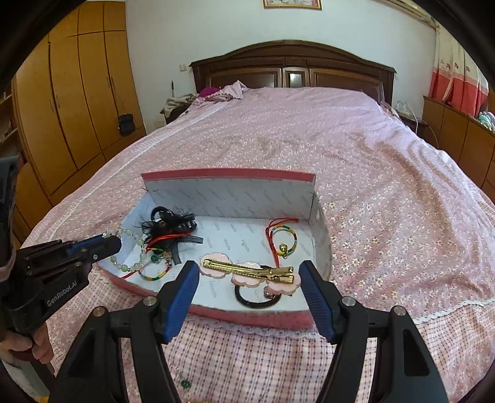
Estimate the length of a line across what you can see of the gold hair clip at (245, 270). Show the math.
Real size ≈ 5.8 cm
Edges: (204, 267), (293, 275)
Apparent size = sqrt((293 - 204)^2 + (275 - 267)^2) = 89 px
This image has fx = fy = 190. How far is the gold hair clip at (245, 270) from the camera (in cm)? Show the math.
Distance = focal length * real size / apparent size = 190 * 5.8 / 89 = 12.4 cm
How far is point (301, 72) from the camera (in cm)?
132.4
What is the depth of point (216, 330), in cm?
17.1
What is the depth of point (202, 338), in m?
0.163
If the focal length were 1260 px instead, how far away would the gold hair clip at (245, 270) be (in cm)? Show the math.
Distance = focal length * real size / apparent size = 1260 * 5.8 / 89 = 82.1 cm
